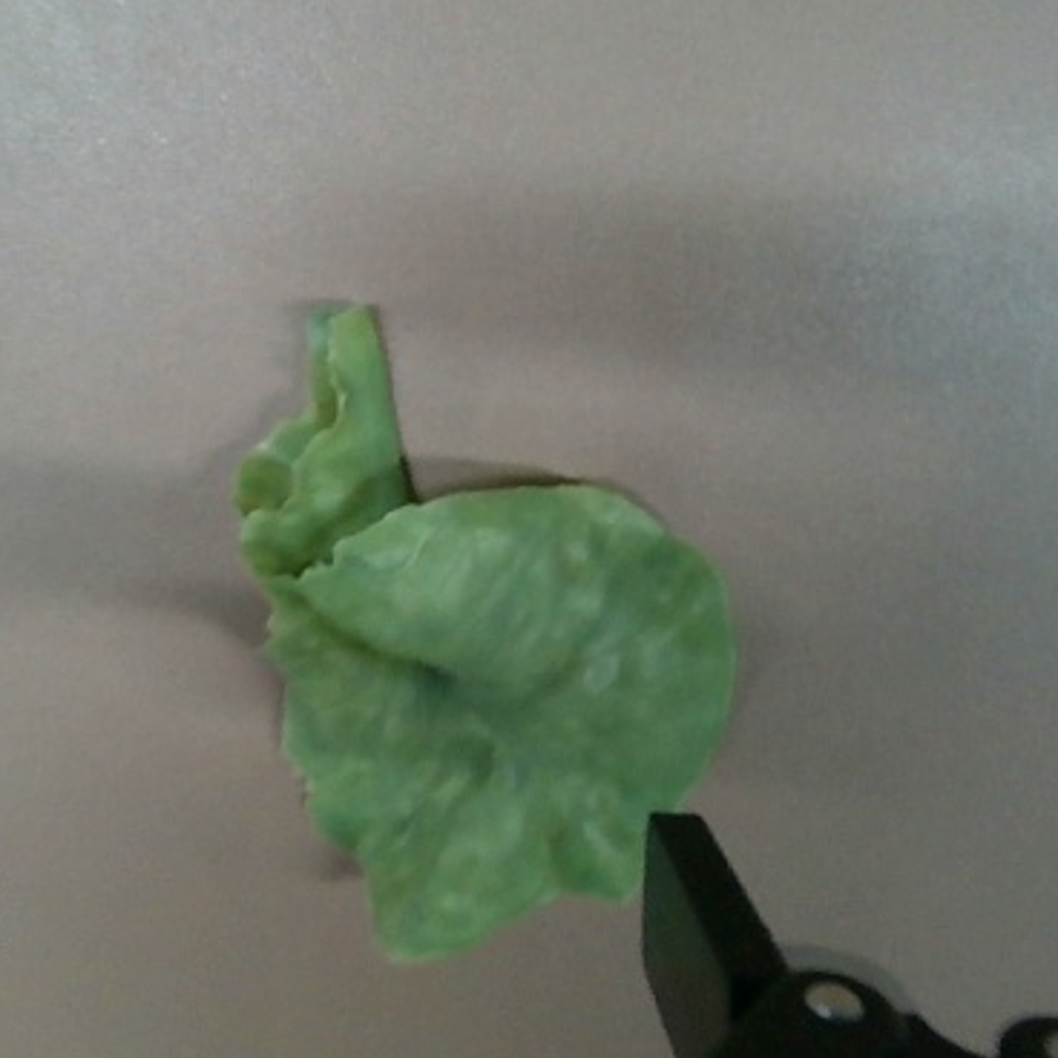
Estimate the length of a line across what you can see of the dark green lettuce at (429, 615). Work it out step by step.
Real size ≈ 8.9 cm
Edges: (273, 665), (676, 538)
Size in pixels = √((676 - 273)² + (665 - 538)²) = 423 px
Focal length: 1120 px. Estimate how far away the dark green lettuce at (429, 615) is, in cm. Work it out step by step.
Distance = focal length · real size / size in pixels = 1120 · 8.9 / 423 = 23.6 cm
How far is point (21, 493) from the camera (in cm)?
24.5
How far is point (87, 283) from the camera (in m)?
0.23
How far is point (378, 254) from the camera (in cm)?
23.1
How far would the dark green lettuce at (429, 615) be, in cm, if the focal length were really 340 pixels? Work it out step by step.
Distance = focal length · real size / size in pixels = 340 · 8.9 / 423 = 7.2 cm
